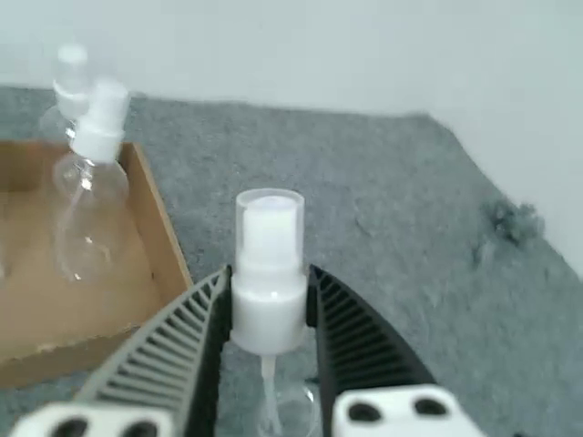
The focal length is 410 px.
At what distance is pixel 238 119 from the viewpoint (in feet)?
1.688

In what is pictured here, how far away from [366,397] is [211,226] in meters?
0.334

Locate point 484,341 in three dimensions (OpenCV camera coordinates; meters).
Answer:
(0.202, 0.126, 0.428)

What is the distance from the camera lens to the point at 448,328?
42.2cm

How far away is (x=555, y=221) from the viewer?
0.578 meters

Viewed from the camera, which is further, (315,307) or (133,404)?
(315,307)

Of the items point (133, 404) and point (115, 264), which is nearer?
point (133, 404)

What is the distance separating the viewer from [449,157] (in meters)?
0.641

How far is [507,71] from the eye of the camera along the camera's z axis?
618 mm

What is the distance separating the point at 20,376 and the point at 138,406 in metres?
0.221

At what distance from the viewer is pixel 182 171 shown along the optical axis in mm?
425

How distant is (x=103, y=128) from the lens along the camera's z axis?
251 millimetres

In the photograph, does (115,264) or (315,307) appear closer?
(315,307)

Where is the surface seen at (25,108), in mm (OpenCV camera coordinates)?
(-287, -122, 448)

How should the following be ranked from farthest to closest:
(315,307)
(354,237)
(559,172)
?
(559,172) > (354,237) > (315,307)

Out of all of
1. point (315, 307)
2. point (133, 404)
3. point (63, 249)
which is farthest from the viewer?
point (63, 249)

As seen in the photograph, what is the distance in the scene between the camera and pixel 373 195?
1.703 ft

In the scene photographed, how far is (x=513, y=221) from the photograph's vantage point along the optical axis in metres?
0.560

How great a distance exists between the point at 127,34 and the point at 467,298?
48.2 centimetres

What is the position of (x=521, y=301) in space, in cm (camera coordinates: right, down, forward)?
(27.2, 9.5, 48.3)

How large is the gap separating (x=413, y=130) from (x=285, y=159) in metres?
0.265

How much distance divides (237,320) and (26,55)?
46.4 cm

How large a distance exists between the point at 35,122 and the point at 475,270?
0.522m
